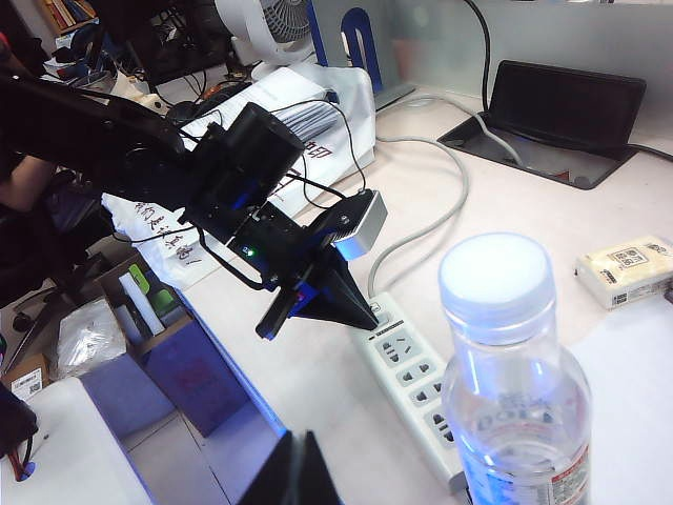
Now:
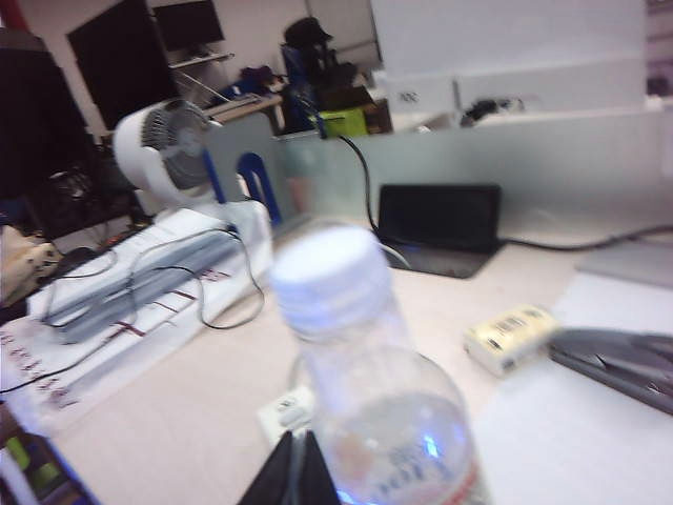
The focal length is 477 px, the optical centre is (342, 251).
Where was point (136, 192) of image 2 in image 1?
[232, 38]
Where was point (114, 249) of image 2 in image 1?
[219, 109]
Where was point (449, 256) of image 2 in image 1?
[568, 157]
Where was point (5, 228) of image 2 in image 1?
[117, 75]
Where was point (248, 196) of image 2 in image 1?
[349, 56]
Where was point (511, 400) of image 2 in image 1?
[614, 333]
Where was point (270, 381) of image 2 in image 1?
[373, 271]
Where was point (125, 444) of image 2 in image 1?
[246, 308]
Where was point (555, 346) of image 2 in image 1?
[671, 286]
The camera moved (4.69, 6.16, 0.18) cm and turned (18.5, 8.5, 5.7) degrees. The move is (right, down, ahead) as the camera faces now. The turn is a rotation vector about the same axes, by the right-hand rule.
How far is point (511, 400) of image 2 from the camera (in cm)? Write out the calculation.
In image 1: (614, 333)
Lens distortion: small
With the camera's turn undone = (614, 333) rotated by (-18.5, -8.5, -5.7) degrees = (563, 468)
Parallax in y = 468 − 400 = 68 px
Pixels from centre = 468 − 251 = 217 px
Depth = (focal length × move down − pixels from centre × move ahead) / parallax = (477 × 6.16 − 217 × 0.18) / 68 = (2938.32 − 39.06) / 68 = 2899.26 / 68 = 42.6 cm
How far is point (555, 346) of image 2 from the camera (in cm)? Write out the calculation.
In image 1: (671, 286)
Lens distortion: small
With the camera's turn undone = (671, 286) rotated by (-18.5, -8.5, -5.7) degrees = (602, 410)
Parallax in y = 410 − 346 = 64 px
Pixels from centre = 410 − 251 = 159 px
Depth = (focal length × move down − pixels from centre × move ahead) / parallax = (477 × 6.16 − 159 × 0.18) / 64 = (2938.32 − 28.62) / 64 = 2909.7 / 64 = 45.5 cm
